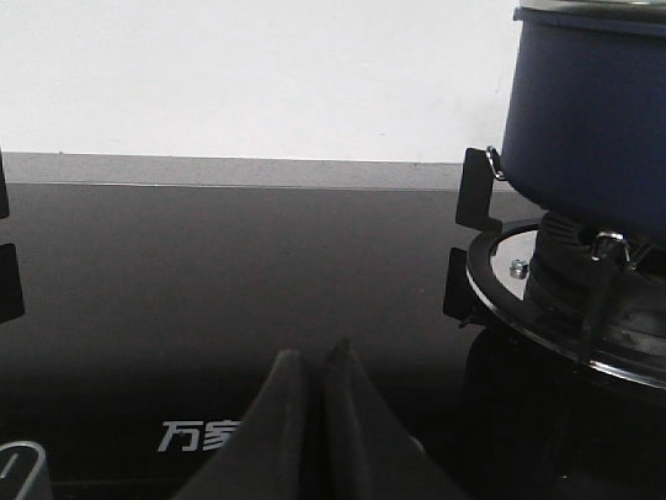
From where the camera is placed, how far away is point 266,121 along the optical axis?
0.535 metres

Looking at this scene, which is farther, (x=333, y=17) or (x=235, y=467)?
(x=333, y=17)

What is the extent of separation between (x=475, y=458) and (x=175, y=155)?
40.2cm

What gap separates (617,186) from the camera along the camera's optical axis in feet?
0.810

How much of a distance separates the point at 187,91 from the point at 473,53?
0.822ft

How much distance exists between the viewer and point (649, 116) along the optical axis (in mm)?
230

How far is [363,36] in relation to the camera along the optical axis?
0.512m

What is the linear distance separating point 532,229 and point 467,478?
0.683 ft

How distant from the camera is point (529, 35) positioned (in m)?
0.277

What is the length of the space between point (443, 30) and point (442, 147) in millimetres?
103

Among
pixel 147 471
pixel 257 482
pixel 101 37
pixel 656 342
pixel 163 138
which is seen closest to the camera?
pixel 257 482

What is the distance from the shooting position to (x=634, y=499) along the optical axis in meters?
0.217

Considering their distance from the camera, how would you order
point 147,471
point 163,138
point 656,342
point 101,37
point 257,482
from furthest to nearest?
point 163,138
point 101,37
point 656,342
point 147,471
point 257,482

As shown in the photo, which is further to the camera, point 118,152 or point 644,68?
point 118,152

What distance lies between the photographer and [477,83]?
0.539m

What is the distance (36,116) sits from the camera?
1.681ft

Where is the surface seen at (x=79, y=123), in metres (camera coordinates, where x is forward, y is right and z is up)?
(0.519, -0.220, 0.109)

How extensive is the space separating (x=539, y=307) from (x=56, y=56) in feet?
1.389

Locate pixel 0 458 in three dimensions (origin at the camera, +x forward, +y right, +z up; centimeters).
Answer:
(15.7, -8.5, -5.3)

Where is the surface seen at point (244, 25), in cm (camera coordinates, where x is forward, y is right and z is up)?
(49.7, -7.4, 18.7)

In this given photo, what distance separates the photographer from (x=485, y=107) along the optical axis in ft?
1.804

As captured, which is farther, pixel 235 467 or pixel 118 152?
pixel 118 152
